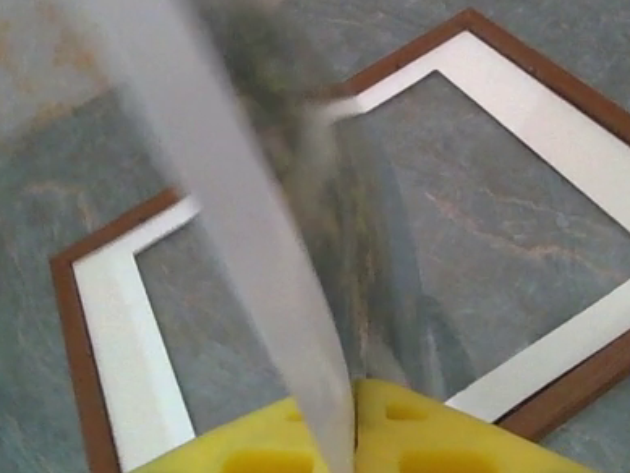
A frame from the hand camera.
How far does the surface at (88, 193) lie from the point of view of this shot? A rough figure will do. 611 mm.
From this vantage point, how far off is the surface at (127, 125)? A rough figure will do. 658 mm.
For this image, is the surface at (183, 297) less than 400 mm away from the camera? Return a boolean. False
